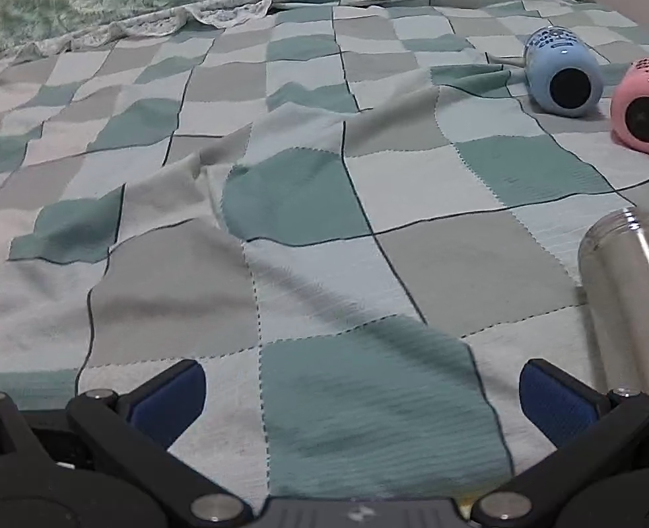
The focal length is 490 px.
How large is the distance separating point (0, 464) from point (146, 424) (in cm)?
4.9

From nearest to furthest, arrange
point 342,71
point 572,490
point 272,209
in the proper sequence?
point 572,490 < point 272,209 < point 342,71

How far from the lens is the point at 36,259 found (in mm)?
306

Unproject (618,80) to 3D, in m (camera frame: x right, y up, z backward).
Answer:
(0.379, 0.236, -0.525)

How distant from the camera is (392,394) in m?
0.225

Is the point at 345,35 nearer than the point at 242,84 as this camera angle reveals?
No

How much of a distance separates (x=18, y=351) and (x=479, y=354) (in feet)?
0.872

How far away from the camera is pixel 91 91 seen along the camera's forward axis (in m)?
0.650

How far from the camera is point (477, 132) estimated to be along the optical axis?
0.438 meters

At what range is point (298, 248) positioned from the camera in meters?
0.323

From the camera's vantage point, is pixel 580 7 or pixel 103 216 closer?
pixel 103 216

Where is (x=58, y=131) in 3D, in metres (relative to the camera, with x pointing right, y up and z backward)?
(-0.336, 0.160, -0.538)

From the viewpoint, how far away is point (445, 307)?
27.2 cm

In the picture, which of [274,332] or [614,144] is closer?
[274,332]

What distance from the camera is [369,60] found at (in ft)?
2.007

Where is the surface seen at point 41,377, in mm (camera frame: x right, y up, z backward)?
(-158, -64, -238)

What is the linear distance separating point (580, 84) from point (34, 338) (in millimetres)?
534

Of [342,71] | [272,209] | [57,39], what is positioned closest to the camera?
[272,209]

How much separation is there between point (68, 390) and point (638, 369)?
0.277m

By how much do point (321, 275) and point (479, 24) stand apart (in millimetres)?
696

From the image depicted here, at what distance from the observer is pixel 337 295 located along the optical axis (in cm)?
26.8

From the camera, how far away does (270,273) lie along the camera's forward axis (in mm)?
289

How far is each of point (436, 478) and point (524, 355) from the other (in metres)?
0.084
